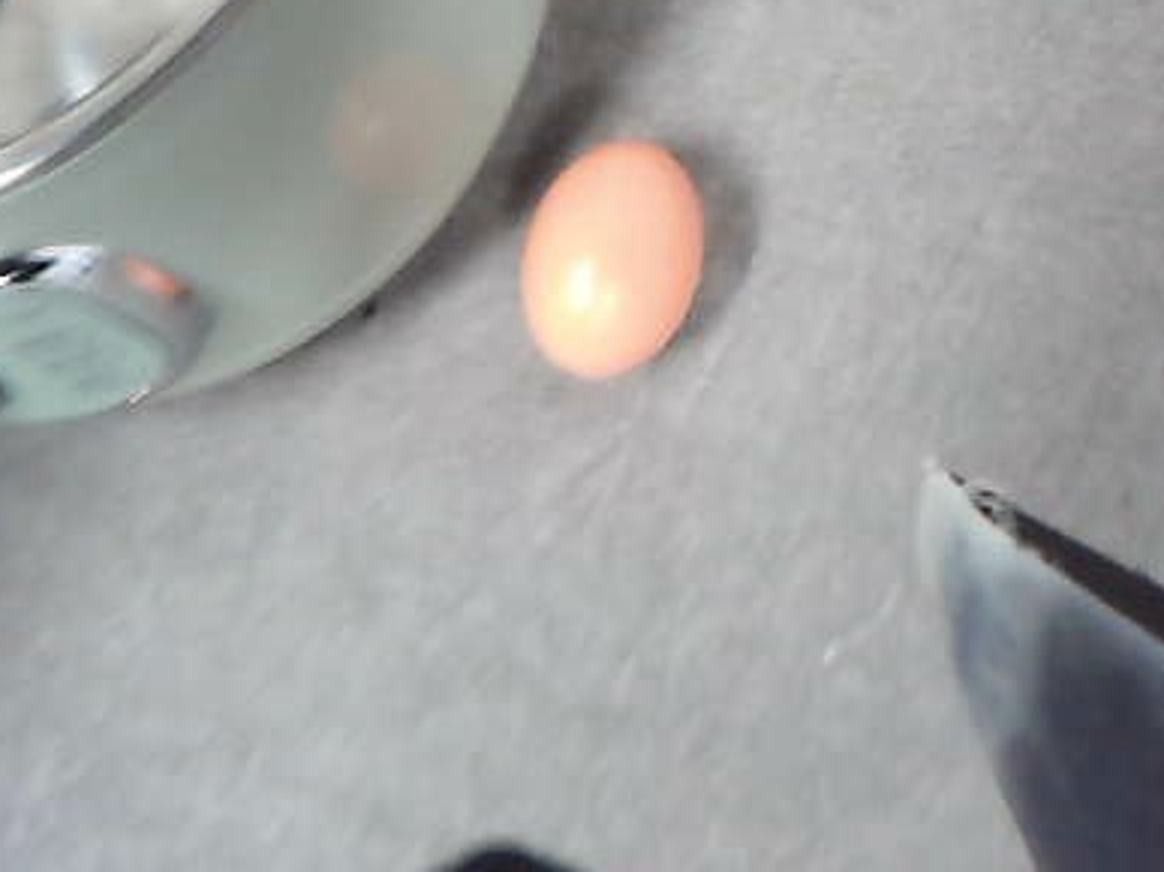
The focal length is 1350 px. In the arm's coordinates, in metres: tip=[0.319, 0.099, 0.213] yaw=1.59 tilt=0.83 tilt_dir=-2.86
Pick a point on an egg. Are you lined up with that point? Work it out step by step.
Egg: at (612, 257)
Spot straight below the gripper: (711, 704)
Error right in the picture ≈ -0.013 m
Error up in the picture ≈ 0.095 m
Picture right, in the arm's axes = (cos(yaw), sin(yaw)) = (cos(1.59), sin(1.59)) = (-0.019, 1.000)
Picture up, in the arm's axes = (-sin(yaw), cos(yaw)) = (-1.000, -0.019)
Move = error right · picture right + error up · picture up = -0.013 · (-0.019, 1.000) + 0.095 · (-1.000, -0.019) = (-0.095, -0.015) m
Goal = tip + move = (0.319, 0.099) + (-0.095, -0.015) = (0.224, 0.084) m
Length of the move = √((-0.095)² + (-0.015)²) = 0.096 m
Lined up (within 0.02 m)? 0.096 ≥ 0.02, so no
